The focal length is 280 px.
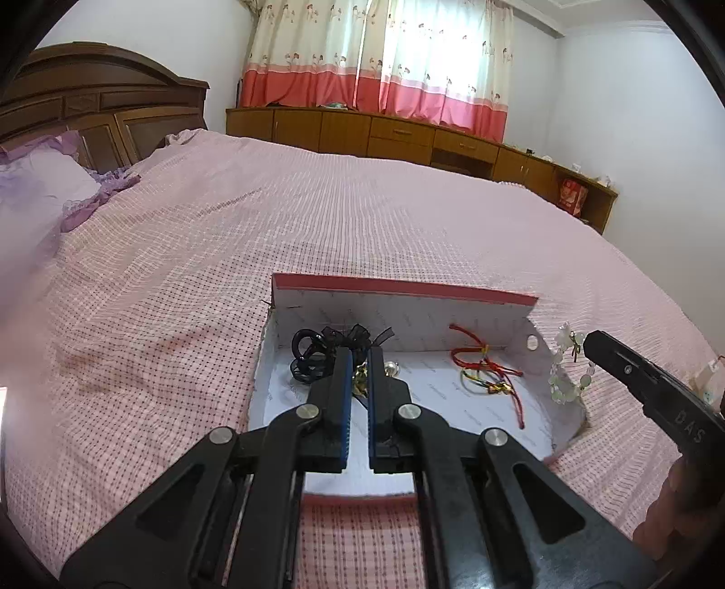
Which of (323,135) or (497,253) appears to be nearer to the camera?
(497,253)

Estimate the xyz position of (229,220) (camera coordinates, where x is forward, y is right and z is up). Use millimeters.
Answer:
(486, -248, 133)

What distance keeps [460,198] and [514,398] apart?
0.717 m

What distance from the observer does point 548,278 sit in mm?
455

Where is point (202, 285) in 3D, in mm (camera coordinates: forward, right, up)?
(309, -193, 5)

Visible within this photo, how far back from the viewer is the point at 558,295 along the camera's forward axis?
0.409m

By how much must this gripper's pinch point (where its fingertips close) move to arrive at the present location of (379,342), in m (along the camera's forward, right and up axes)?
(0.137, 0.021, -0.017)

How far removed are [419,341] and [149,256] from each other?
1.352ft

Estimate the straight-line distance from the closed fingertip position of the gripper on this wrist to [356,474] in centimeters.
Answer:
10.9

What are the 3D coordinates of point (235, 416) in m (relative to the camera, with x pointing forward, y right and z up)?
(0.190, -0.097, -0.101)

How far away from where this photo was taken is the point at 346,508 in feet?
0.475

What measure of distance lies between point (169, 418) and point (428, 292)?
0.256m

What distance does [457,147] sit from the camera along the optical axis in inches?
77.60

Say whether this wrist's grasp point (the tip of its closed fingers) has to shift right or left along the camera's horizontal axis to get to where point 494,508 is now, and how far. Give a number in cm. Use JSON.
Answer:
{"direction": "right", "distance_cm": 3.3}

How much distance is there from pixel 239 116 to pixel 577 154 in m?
2.978

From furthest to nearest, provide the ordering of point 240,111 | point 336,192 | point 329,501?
point 240,111 > point 336,192 > point 329,501

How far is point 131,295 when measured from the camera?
0.881 feet

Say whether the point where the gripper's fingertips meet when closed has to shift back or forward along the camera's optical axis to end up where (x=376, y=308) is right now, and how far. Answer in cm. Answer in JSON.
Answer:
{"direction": "forward", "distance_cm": 12.3}

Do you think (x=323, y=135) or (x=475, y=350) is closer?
(x=475, y=350)

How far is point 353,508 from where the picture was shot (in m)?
0.145

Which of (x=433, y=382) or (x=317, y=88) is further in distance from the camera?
(x=317, y=88)

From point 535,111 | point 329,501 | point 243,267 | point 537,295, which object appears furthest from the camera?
point 535,111

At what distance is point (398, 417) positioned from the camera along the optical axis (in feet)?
0.245

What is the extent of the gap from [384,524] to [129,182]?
785 mm

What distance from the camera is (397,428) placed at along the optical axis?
2.91 inches

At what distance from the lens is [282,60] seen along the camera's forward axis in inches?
64.95

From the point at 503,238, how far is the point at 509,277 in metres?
0.206
